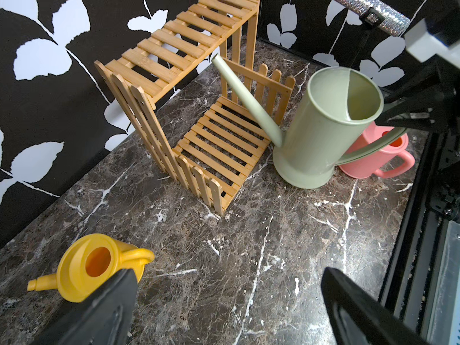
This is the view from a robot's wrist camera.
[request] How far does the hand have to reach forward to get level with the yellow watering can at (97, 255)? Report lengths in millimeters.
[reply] 167 millimeters
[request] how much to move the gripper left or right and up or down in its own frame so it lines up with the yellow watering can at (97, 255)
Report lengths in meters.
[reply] Left 0.221 meters / down 0.186 meters
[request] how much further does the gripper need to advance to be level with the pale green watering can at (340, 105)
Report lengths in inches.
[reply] 11.1 inches
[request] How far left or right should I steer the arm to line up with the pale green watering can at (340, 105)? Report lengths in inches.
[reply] Right 7.7 inches
